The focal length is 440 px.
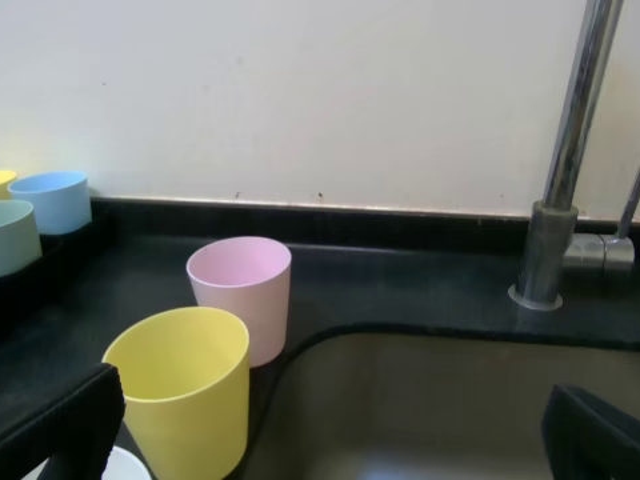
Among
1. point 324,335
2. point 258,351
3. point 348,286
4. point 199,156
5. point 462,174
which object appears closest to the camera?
point 258,351

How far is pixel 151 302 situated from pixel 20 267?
12.0cm

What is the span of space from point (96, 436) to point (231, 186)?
45.0 centimetres

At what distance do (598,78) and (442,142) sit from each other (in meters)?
0.16

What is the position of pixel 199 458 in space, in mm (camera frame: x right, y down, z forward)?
(-64, 116, 232)

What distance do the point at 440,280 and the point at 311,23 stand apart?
287mm

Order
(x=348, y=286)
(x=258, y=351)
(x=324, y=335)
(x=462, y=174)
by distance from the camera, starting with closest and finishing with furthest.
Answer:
(x=258, y=351), (x=324, y=335), (x=348, y=286), (x=462, y=174)

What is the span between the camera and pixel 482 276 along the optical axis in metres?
0.44

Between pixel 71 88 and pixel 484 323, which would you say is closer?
pixel 484 323

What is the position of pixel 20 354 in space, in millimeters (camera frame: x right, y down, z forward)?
(-246, 94, 364)

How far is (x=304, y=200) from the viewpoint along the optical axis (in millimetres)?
516

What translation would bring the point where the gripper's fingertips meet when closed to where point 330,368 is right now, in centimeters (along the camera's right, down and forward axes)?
(0.5, 6.5, 24.4)

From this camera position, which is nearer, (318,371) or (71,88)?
(318,371)

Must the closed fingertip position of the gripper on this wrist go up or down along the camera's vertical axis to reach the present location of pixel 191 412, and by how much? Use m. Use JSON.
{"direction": "down", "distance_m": 0.049}

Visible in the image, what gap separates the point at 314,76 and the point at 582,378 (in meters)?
0.37

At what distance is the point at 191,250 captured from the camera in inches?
20.27

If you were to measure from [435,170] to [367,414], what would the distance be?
10.66 inches

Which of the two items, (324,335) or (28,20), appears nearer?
(324,335)

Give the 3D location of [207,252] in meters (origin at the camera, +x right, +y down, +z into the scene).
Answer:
(-0.087, 0.010, 0.341)

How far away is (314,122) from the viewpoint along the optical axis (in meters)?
0.47

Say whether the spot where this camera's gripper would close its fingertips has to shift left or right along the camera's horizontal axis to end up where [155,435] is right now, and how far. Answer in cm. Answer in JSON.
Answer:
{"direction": "left", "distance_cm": 8.6}

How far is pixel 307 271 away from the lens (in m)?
0.47

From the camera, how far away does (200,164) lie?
0.52 metres

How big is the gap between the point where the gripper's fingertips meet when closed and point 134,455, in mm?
235

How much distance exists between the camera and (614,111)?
0.43 meters

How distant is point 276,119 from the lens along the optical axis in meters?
0.48

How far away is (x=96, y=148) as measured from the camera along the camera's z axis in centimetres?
53.1
